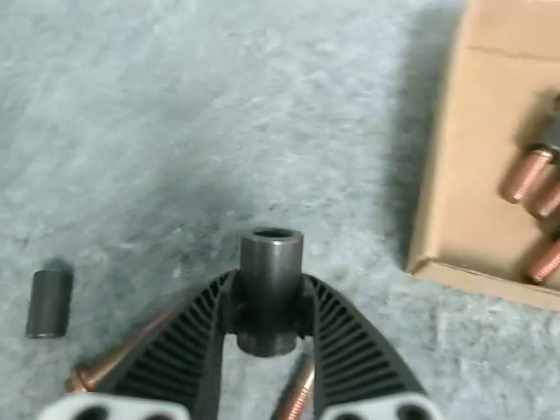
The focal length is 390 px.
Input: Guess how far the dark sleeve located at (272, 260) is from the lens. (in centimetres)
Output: 11.4 cm
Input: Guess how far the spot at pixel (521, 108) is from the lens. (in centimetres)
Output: 23.1 cm
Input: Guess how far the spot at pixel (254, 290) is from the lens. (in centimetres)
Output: 11.7 cm
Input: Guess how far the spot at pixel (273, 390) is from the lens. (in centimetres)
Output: 19.2 cm
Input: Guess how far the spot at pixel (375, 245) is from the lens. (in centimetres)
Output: 21.2 cm
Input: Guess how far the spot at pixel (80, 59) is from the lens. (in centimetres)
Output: 27.3 cm
